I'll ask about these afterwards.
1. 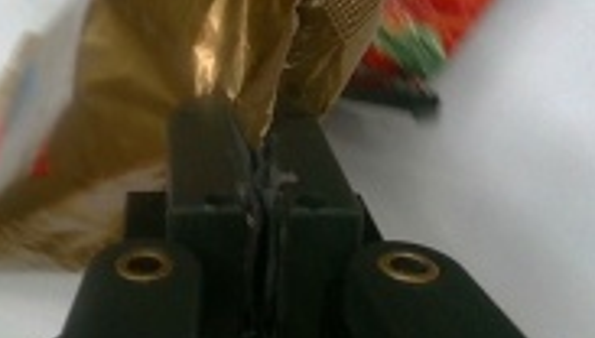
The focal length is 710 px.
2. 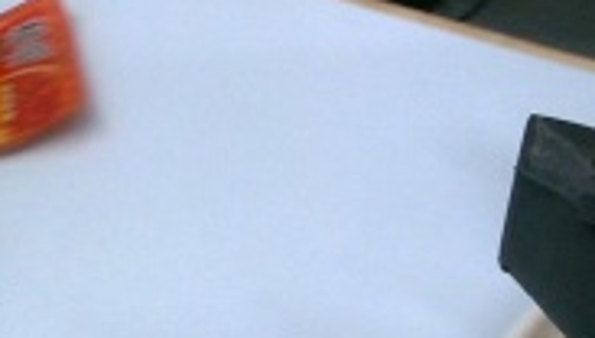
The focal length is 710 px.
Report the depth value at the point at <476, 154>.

42.0 cm

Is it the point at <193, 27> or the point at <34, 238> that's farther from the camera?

the point at <193, 27>

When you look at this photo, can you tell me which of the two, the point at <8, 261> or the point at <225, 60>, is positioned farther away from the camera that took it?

the point at <225, 60>

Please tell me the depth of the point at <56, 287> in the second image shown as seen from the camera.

34.3 cm

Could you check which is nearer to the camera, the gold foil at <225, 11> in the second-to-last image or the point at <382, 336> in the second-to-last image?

the point at <382, 336> in the second-to-last image

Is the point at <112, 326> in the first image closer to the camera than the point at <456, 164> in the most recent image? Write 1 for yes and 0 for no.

1

